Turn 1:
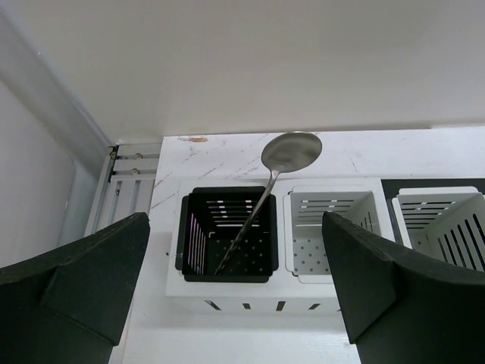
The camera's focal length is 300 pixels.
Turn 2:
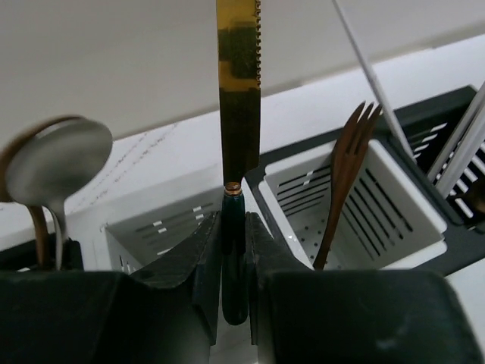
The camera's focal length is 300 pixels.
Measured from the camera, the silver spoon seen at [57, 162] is 130 mm away.
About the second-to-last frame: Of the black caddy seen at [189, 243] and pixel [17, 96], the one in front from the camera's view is the black caddy seen at [189, 243].
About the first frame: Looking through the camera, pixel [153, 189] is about 448 mm away.
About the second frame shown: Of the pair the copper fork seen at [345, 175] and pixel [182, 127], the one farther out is pixel [182, 127].
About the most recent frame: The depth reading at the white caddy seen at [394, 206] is 191 mm.
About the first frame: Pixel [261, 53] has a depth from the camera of 348 mm.
